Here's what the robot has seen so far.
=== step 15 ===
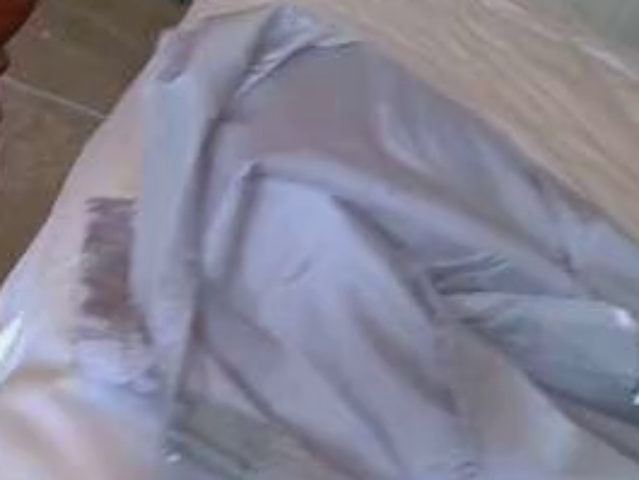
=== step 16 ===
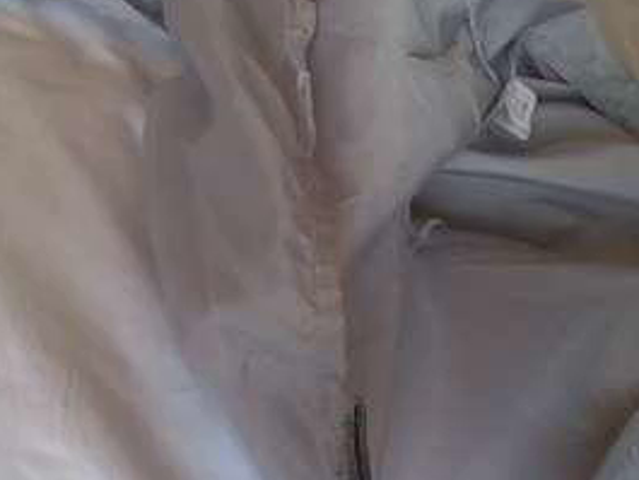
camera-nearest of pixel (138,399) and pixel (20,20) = pixel (138,399)
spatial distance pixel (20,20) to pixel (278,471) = 21.2 centimetres
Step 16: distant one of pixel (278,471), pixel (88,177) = pixel (88,177)
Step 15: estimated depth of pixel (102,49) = 230.2 centimetres
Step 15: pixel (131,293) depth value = 30.2 centimetres
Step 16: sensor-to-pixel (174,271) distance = 28.4 centimetres
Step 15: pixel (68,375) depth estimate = 28.8 centimetres
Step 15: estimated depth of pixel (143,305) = 29.7 centimetres
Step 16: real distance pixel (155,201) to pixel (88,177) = 2.6 centimetres
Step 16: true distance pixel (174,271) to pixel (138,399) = 4.4 centimetres
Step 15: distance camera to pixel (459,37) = 104.7 centimetres
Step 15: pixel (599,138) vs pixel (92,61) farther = pixel (92,61)
